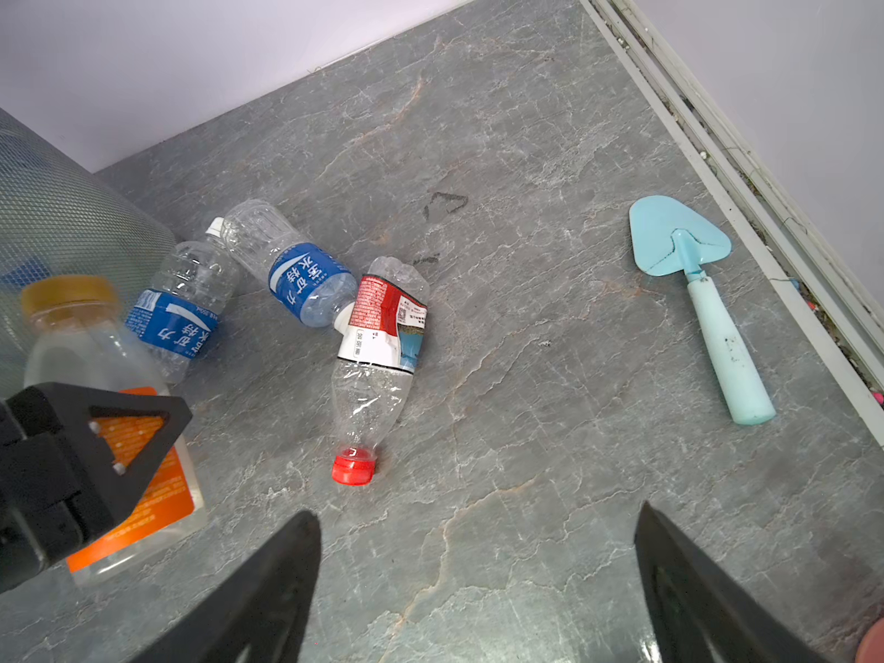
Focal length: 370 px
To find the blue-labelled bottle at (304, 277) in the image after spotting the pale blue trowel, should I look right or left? Left.
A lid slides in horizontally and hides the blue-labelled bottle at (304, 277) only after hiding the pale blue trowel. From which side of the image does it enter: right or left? Right.
